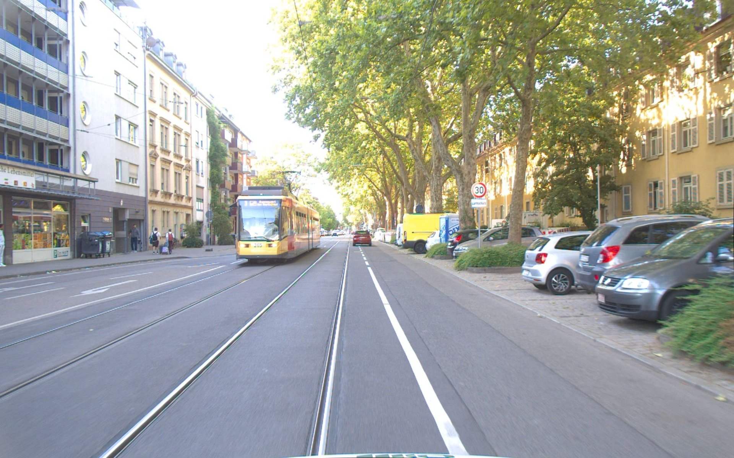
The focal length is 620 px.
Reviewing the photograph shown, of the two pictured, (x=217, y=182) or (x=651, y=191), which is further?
(x=217, y=182)

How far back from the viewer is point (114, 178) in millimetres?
39964

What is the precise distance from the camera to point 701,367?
7.06 metres

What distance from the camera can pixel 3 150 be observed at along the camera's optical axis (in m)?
30.6

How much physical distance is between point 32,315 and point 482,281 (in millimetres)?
12067

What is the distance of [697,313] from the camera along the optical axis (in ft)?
25.5

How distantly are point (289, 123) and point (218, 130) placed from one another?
60.4 feet

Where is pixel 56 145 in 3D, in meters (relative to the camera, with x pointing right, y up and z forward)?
(-17.99, 4.34, 35.10)

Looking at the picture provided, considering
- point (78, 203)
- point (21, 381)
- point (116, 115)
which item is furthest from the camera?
point (116, 115)

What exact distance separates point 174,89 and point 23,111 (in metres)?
25.6

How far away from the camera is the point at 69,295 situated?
15710 millimetres

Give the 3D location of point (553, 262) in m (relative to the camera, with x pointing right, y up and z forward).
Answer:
(4.39, -0.85, 14.99)

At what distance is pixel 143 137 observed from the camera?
150 feet

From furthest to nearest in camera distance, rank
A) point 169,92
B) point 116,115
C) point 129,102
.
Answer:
1. point 169,92
2. point 129,102
3. point 116,115

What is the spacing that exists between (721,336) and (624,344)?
165 cm

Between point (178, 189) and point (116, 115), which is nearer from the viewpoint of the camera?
point (116, 115)

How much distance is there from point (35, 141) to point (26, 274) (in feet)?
40.3

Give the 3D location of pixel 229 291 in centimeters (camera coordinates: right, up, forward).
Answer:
(-366, -161, 1575)

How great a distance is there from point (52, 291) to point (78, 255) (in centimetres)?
1889

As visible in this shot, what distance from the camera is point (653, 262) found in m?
9.73

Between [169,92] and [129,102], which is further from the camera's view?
[169,92]

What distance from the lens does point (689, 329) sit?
7536 millimetres

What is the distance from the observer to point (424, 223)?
39.9 metres
